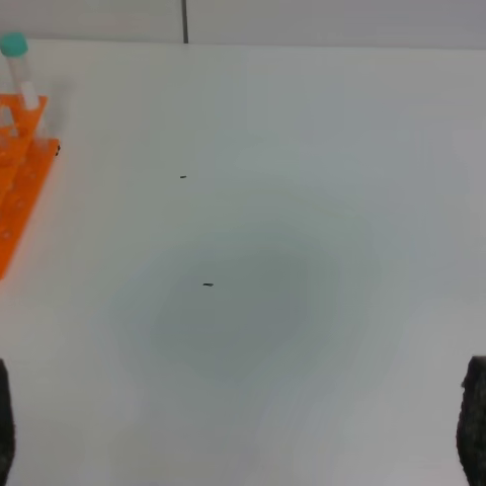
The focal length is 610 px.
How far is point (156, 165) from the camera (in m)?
0.552
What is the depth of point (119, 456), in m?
0.379
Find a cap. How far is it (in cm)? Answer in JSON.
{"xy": [13, 43], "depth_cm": 47.7}
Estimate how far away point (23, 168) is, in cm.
51.5
